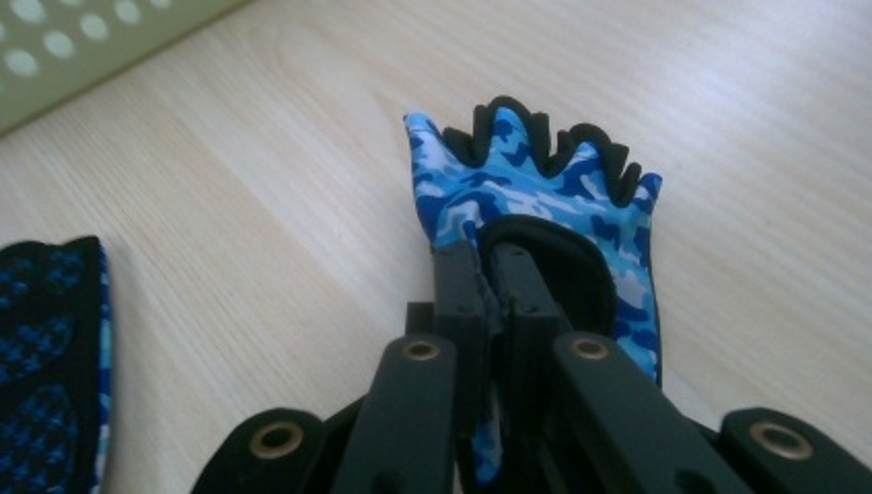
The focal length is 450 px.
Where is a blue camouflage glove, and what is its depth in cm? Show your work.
Pixel: (492, 180)
Edges: (406, 121), (651, 269)
Size in pixels = sqrt((651 - 406)^2 + (269 - 121)^2) = 286 px
True size: about 8.1 cm
Depth = focal length * true size / size in pixels = 450 * 8.1 / 286 = 12.7 cm
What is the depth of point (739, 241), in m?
0.16
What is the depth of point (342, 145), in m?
0.18
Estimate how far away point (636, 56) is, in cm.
20.7
